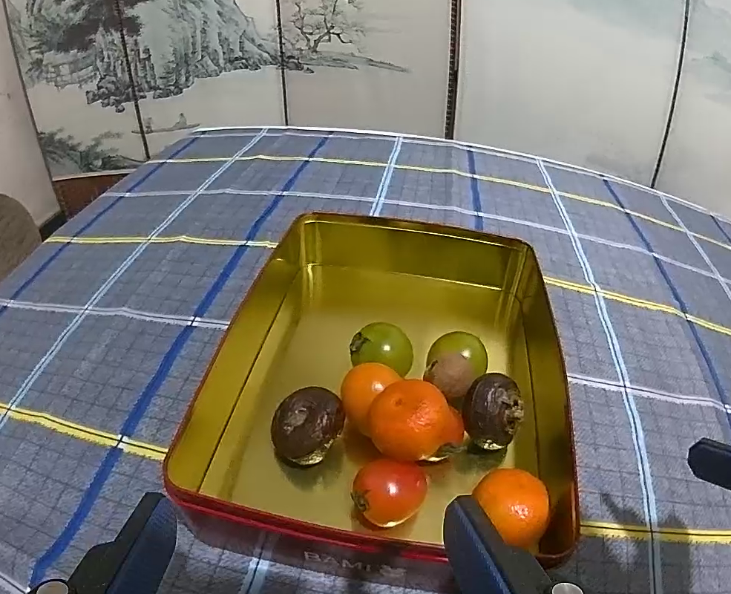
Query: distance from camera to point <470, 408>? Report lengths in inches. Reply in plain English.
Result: The range from the camera to point <470, 408> is 8.7 in.
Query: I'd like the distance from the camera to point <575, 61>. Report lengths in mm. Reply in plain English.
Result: The estimated depth of point <575, 61> from the camera is 794 mm.
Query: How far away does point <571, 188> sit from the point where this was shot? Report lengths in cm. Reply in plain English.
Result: The depth of point <571, 188> is 55.3 cm.
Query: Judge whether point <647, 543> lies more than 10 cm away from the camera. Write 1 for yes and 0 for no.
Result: 1
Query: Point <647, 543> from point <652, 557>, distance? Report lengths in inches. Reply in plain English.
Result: The direct distance between point <647, 543> and point <652, 557> works out to 0.4 in.
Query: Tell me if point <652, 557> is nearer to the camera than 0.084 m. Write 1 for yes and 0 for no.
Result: 0
